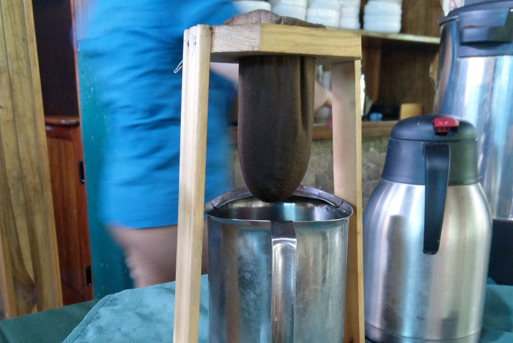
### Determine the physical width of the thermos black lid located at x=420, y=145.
10.6 cm.

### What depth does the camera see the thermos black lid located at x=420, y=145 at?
66.2 cm.

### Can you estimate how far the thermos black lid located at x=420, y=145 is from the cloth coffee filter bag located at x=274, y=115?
19.2 cm.

